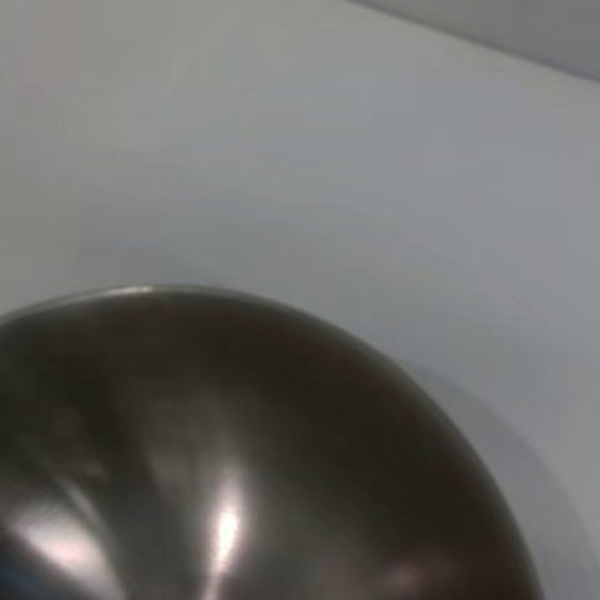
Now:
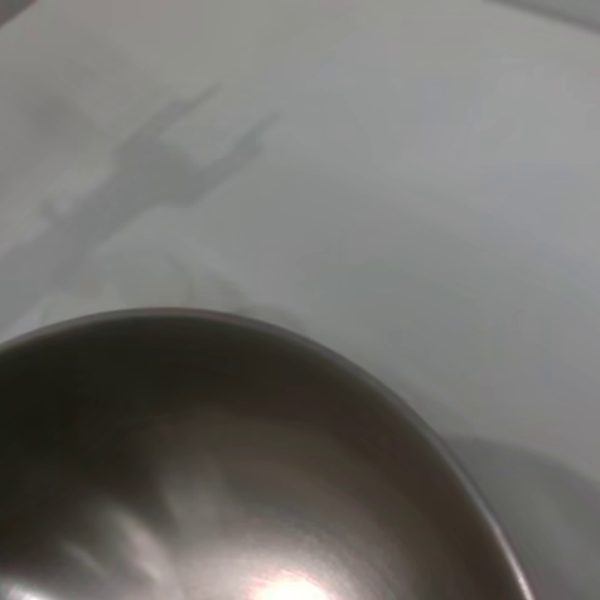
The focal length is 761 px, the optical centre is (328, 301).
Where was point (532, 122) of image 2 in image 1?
[229, 67]
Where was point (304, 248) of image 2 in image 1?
out of view
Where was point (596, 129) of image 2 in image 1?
[293, 73]
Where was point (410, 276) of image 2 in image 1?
[107, 245]
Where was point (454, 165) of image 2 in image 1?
[149, 117]
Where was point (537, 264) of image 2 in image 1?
[241, 220]
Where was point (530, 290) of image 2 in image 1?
[235, 249]
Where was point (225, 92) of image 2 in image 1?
out of view
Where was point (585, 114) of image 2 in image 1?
[281, 57]
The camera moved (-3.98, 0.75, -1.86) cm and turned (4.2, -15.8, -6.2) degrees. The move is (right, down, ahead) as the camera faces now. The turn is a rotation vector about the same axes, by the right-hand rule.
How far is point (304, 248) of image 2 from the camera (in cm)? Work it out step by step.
In image 1: out of view, so can't triangulate
Depth by eye ≈ 39.8 cm
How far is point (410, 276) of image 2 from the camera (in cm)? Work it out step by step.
In image 1: (107, 245)
Lens distortion: small
Corrected for the turn = (107, 245) rotated by (-4.2, 15.8, 6.2) degrees = (327, 291)
Parallax in x = 327 - 410 = -83 px
Pixels from centre = 327 - 328 = -1 px
Depth = (focal length * move right - pixels from centre * move ahead) / parallax = (761 * (-3.98) - (-1) * (-1.86)) / (-83) = (-3028.78 - 1.86) / (-83) = -3030.64 / (-83) = 36.5 cm
